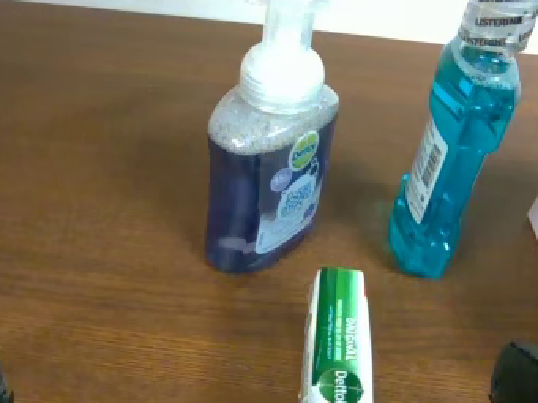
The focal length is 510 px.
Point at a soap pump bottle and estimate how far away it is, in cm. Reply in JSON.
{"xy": [273, 160], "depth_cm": 25.7}
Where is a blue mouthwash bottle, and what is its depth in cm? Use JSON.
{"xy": [463, 128], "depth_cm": 25.1}
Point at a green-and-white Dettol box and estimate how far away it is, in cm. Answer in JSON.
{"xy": [336, 369], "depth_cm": 19.8}
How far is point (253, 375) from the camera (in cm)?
26.1
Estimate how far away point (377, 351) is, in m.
0.28
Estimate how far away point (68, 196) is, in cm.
35.3
